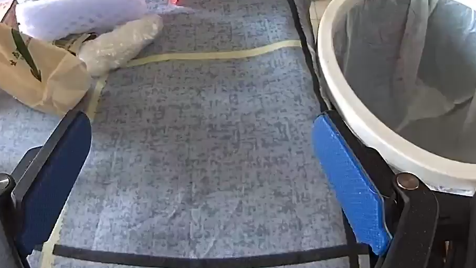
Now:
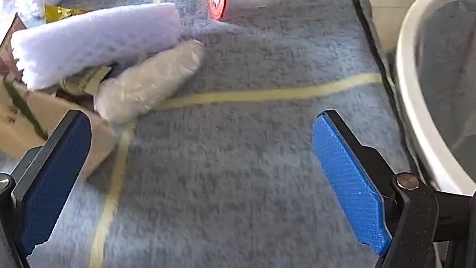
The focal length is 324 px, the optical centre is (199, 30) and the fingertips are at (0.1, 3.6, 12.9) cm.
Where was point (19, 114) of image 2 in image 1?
[20, 58]
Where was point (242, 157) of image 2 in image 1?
[185, 95]
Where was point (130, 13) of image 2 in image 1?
out of view
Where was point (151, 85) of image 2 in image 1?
[120, 44]
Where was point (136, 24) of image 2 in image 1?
[111, 3]
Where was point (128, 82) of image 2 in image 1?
[103, 42]
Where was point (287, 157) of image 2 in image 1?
[219, 95]
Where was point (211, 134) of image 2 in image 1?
[163, 81]
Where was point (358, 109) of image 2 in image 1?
[279, 64]
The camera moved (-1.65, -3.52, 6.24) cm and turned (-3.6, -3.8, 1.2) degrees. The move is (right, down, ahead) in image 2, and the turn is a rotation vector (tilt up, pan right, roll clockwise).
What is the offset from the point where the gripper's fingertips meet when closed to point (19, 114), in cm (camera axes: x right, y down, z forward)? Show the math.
Match in image 1: (20, 58)
Lens distortion: too large to triangulate
Depth by eye ≈ 14.8 cm
Right of the camera ≈ -9.5 cm
Down from the camera ≈ 4.4 cm
From the fingertips = (right, down, depth) − fingertips = (-9.5, 4.4, 14.8) − (0.1, 3.6, 12.9) = (-9.6, 0.8, 1.9) cm
Is that point where the fingertips would close? no
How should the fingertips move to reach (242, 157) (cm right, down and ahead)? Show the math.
Match in image 1: (185, 95)
Lens distortion: too large to triangulate
Depth by eye ≈ 15.8 cm
Right of the camera ≈ 2.2 cm
Down from the camera ≈ 6.6 cm
From the fingertips = (right, down, depth) − fingertips = (2.2, 6.6, 15.8) − (0.1, 3.6, 12.9) = (2.1, 3.0, 2.9) cm
Is that point where the fingertips would close? no
